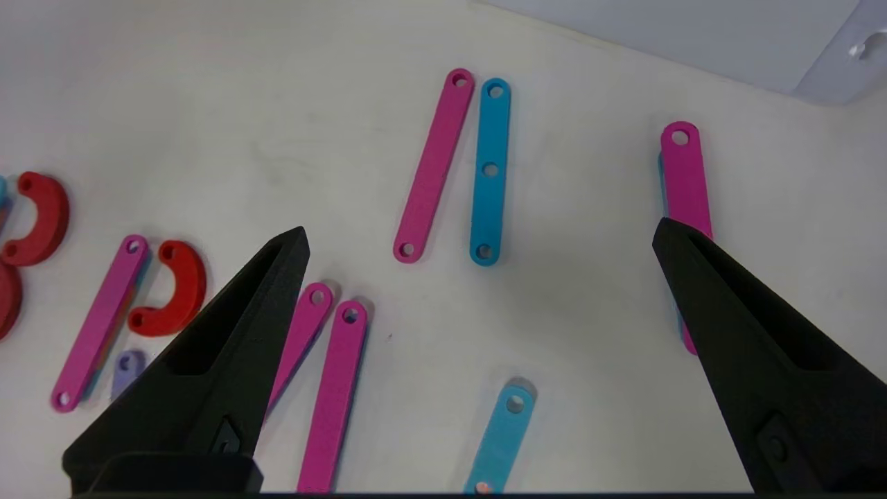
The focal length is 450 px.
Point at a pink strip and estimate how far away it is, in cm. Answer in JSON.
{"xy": [441, 141], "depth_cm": 28.2}
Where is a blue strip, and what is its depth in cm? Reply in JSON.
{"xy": [488, 206], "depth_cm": 27.2}
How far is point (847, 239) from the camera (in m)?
0.243
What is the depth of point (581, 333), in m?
0.260
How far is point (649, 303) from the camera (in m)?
0.256
